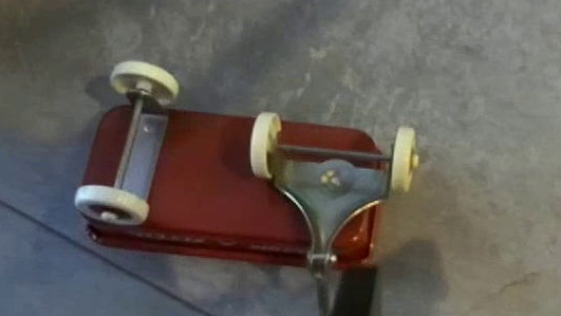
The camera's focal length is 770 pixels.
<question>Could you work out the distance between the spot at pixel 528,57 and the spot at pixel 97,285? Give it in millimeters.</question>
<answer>177mm</answer>
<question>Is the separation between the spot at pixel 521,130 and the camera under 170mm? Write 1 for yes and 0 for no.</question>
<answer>0</answer>
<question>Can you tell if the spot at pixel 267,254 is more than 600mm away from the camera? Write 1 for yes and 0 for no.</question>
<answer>0</answer>
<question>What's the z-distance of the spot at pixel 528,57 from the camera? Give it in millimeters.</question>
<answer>277mm</answer>
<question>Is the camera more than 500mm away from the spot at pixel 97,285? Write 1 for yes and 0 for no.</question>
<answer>0</answer>
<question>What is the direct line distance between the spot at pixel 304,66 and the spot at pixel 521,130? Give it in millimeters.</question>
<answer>83mm</answer>
